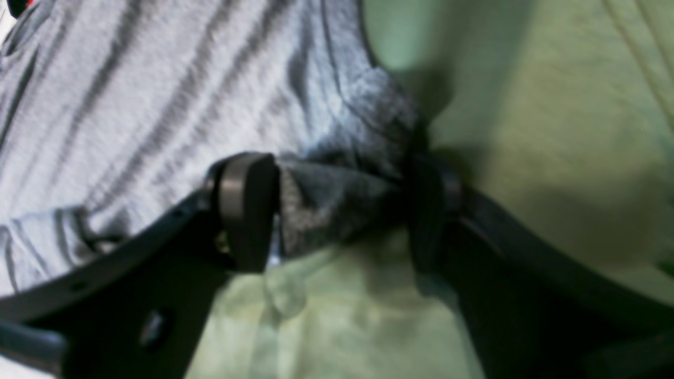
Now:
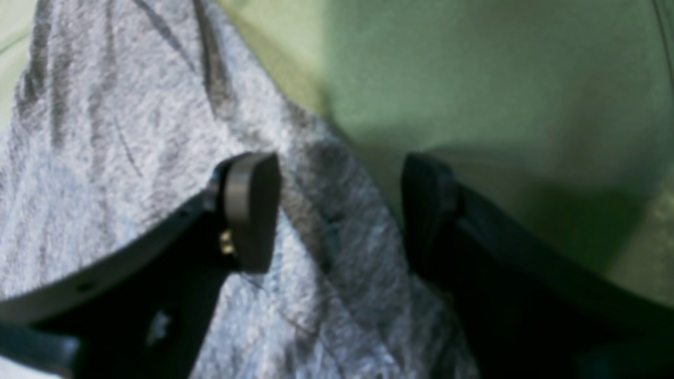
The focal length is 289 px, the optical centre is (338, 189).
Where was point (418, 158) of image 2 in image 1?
on the gripper
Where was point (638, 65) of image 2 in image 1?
out of view
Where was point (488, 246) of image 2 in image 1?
on the gripper
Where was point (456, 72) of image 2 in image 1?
out of view
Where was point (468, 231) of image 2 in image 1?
on the gripper
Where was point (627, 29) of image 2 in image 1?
out of view
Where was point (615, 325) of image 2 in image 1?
on the gripper
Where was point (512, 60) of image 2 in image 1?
out of view
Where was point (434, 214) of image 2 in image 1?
on the gripper
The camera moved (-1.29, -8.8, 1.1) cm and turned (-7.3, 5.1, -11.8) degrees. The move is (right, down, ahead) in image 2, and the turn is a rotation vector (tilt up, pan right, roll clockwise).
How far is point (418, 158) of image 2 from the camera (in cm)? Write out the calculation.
Match in image 1: it moves with the camera, so can't triangulate
Depth: about 9.1 cm
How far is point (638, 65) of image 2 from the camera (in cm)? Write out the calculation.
Match in image 1: out of view, so can't triangulate
Depth: about 9.0 cm
